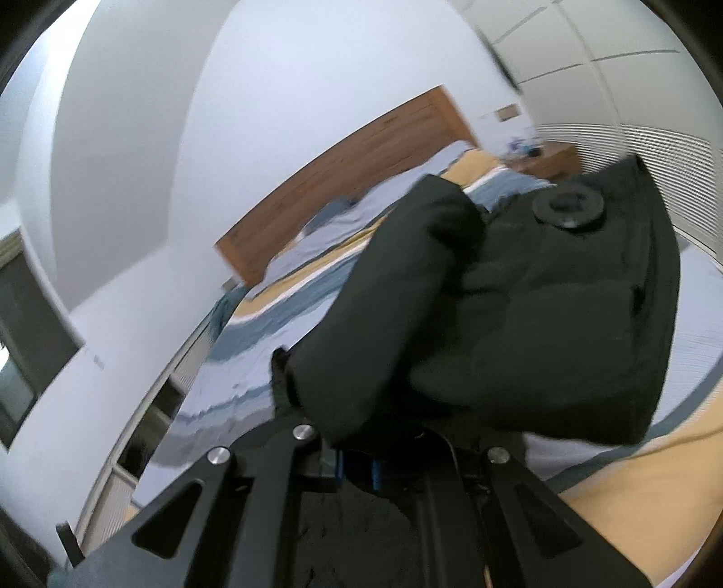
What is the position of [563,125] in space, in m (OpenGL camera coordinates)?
(1.116, 0.978, -0.942)

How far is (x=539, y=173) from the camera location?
106.8 centimetres

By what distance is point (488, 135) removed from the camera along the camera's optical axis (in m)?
1.313

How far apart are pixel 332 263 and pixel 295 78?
47.86 inches

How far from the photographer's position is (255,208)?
169.8cm

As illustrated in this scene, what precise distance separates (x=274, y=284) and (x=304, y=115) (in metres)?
1.061

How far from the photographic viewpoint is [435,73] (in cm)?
114.1

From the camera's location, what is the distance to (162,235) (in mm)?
1829

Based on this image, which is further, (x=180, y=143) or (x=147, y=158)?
(x=180, y=143)

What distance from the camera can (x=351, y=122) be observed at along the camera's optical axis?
1.377 meters

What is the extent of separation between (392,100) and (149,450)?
2725 mm

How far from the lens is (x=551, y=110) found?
96.1cm

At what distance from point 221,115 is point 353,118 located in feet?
2.962

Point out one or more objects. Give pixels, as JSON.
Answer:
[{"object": "round black fitting", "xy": [568, 207]}, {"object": "raised sleeve", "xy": [399, 294]}]

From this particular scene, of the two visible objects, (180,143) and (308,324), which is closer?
(308,324)

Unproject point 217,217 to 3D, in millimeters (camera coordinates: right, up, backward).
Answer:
(-1025, 648, -1780)

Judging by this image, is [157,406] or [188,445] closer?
[188,445]

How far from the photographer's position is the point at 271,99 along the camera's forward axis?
1.318 m
